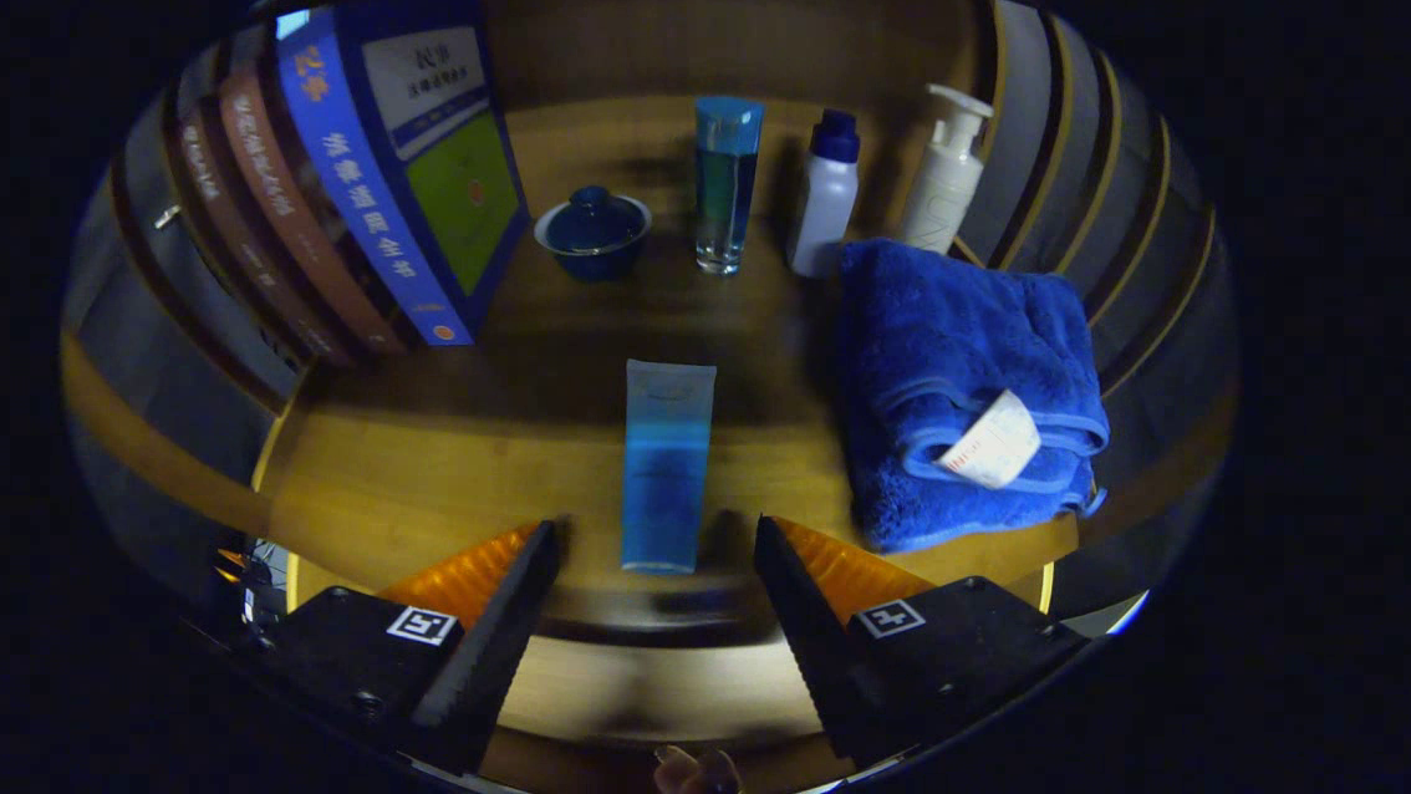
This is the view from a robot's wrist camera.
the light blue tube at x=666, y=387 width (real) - 35 millimeters
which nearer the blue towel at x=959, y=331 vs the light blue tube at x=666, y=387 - The blue towel
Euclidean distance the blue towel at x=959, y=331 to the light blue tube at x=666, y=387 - 147 millimeters
